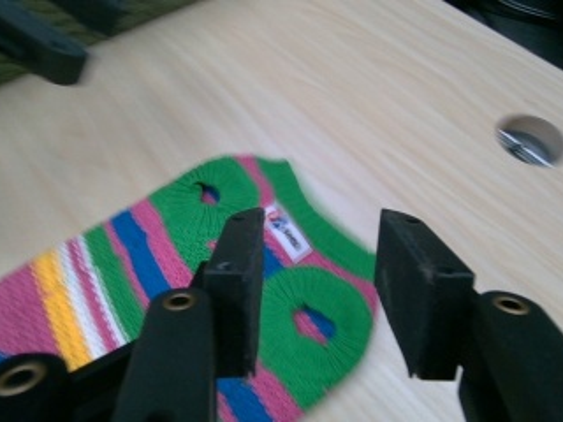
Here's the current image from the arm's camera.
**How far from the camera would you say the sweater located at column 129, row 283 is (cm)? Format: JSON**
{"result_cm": 22.1}

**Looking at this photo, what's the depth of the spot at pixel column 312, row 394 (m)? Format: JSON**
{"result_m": 0.188}

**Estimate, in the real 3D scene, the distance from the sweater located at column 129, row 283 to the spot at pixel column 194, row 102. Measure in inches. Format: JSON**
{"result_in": 6.0}

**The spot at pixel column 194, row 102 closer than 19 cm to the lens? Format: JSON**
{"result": false}

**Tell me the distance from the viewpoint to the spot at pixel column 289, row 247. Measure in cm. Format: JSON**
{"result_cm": 23.0}

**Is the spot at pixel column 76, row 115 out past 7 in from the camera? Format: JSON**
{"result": true}

